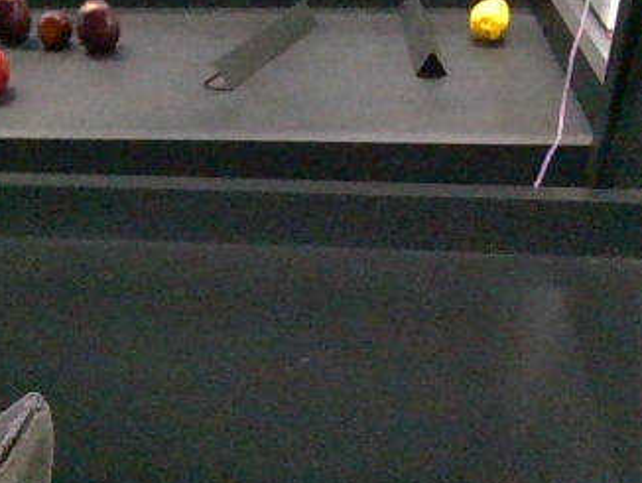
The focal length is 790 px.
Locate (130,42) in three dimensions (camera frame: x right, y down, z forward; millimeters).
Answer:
(-336, -352, 1384)

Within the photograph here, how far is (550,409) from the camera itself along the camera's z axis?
0.657 metres

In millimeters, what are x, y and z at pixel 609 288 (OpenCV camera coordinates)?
(293, 48, 799)

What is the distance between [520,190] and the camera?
821mm

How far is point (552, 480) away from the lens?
0.582 m

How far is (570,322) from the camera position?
2.484ft

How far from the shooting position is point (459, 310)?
771mm

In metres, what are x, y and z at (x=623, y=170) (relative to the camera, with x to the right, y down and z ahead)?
(0.319, -0.075, 0.831)

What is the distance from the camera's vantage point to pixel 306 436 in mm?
620

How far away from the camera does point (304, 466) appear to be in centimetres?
59.0

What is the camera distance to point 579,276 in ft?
2.684

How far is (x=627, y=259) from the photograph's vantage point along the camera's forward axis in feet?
2.750
